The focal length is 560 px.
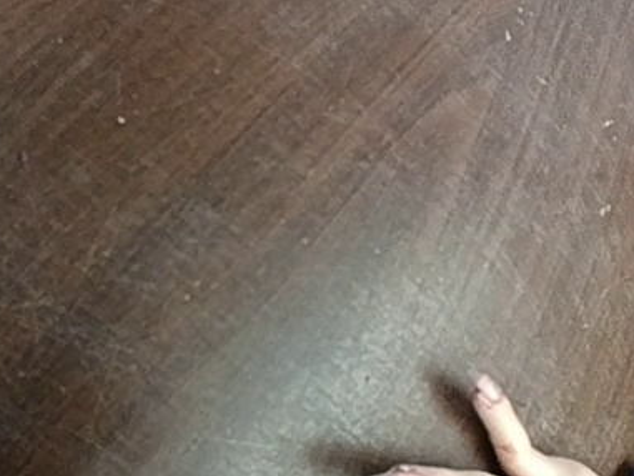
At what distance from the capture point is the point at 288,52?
0.561 ft

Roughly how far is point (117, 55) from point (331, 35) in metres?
0.072

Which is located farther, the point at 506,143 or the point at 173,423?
the point at 506,143

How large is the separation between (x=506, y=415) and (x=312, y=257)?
0.084 meters

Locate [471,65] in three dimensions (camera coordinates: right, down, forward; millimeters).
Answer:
(62, -69, 211)

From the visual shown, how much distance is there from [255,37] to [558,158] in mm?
142

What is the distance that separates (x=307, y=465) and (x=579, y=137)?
0.192 meters

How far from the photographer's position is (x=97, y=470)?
0.125m

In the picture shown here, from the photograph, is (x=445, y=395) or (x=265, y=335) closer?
(x=265, y=335)

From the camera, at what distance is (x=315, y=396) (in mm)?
158

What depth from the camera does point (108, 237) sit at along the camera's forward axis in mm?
136

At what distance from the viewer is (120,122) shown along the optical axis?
0.466 ft

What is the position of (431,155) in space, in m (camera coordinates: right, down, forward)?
(0.040, -0.029, 0.193)

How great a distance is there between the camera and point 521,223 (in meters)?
0.212

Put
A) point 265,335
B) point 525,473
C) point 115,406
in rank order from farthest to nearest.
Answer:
point 525,473
point 265,335
point 115,406

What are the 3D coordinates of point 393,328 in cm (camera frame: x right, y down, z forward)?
(2.4, 2.8, 17.4)

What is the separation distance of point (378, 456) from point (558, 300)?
105 millimetres

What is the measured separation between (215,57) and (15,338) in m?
0.096

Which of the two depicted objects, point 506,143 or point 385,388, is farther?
point 506,143

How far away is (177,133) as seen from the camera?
149 millimetres

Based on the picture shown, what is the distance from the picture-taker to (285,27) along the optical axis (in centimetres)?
17.2

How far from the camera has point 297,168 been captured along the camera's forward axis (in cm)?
16.6

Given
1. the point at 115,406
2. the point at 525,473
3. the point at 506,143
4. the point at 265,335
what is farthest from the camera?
the point at 506,143
